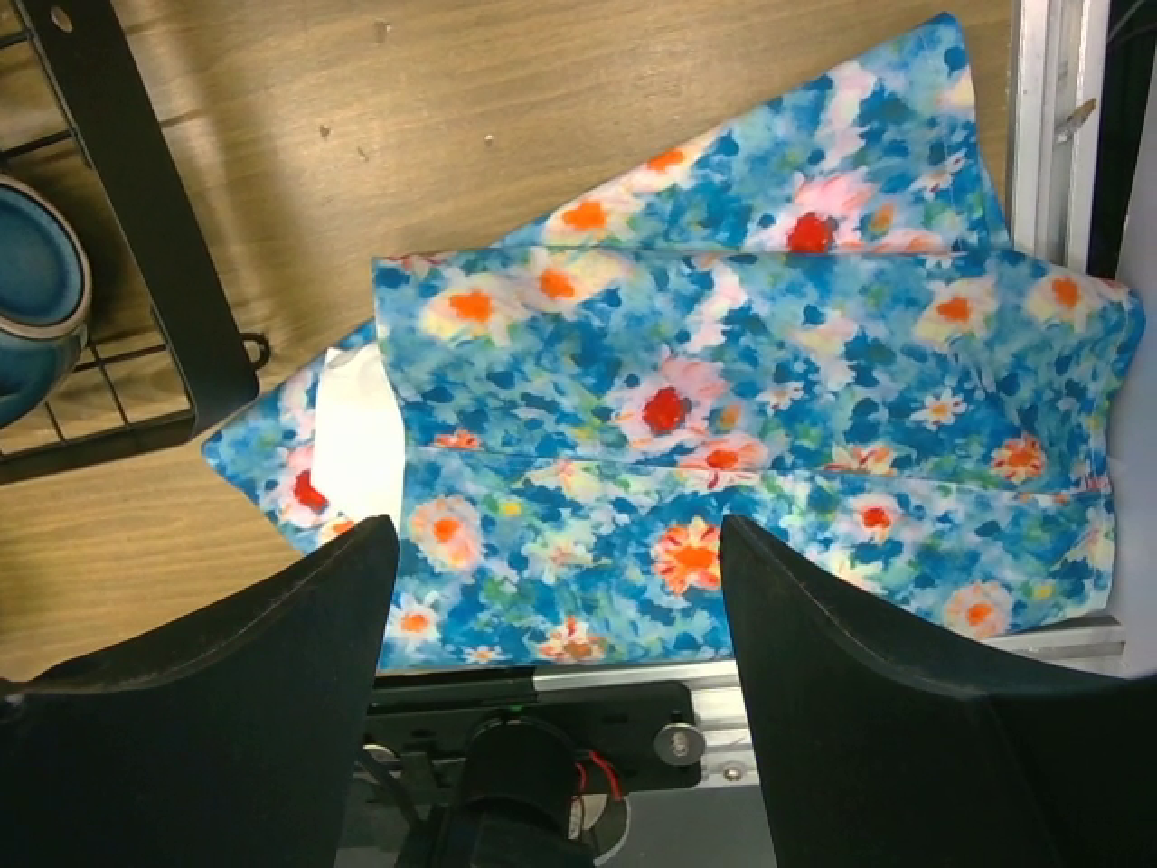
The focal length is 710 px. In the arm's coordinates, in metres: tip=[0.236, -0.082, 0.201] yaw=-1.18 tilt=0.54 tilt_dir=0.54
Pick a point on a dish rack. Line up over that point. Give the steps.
Dish rack: pixel (78, 40)
Going straight down, the gripper lands at: (601, 355)
Gap right in the image ≈ -0.183 m
Gap up in the image ≈ 0.119 m
Image right, in the arm's axes = (cos(yaw), sin(yaw)) = (cos(-1.18), sin(-1.18)) = (0.381, -0.925)
Image up, in the arm's axes = (-sin(yaw), cos(yaw)) = (0.925, 0.381)
Move = gap right · image right + gap up · image up = -0.183 · (0.381, -0.925) + 0.119 · (0.925, 0.381) = (0.040, 0.215) m
New position = tip + move = (0.236, -0.082) + (0.040, 0.215) = (0.276, 0.133) m
Length of the move = √(0.040² + 0.215²) = 0.219 m
Lined up before moving (within 0.02 m)? 0.219 ≥ 0.02, so no
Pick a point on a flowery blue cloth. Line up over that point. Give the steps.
Flowery blue cloth: pixel (617, 378)
Going straight down, the gripper lands at: (601, 355)
Gap right in the image ≈ 0.007 m
Gap up in the image ≈ -0.010 m
Image right, in the arm's axes = (cos(yaw), sin(yaw)) = (cos(-1.18), sin(-1.18)) = (0.381, -0.925)
Image up, in the arm's axes = (-sin(yaw), cos(yaw)) = (0.925, 0.381)
Move = gap right · image right + gap up · image up = 0.007 · (0.381, -0.925) + (-0.010) · (0.925, 0.381) = (-0.007, -0.010) m
New position = tip + move = (0.236, -0.082) + (-0.007, -0.010) = (0.229, -0.092) m
Length of the move = √((-0.007)² + (-0.010)²) = 0.012 m
Lined up before moving (within 0.02 m)? 0.012 < 0.02, so yes
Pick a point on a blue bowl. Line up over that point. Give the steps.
Blue bowl: pixel (46, 279)
Going straight down, the gripper lands at: (601, 355)
Gap right in the image ≈ -0.206 m
Gap up in the image ≈ 0.037 m
Image right, in the arm's axes = (cos(yaw), sin(yaw)) = (cos(-1.18), sin(-1.18)) = (0.381, -0.925)
Image up, in the arm's axes = (-sin(yaw), cos(yaw)) = (0.925, 0.381)
Move = gap right · image right + gap up · image up = -0.206 · (0.381, -0.925) + 0.037 · (0.925, 0.381) = (-0.044, 0.205) m
New position = tip + move = (0.236, -0.082) + (-0.044, 0.205) = (0.192, 0.123) m
Length of the move = √((-0.044)² + 0.205²) = 0.210 m
Lined up before moving (within 0.02 m)? 0.210 ≥ 0.02, so no
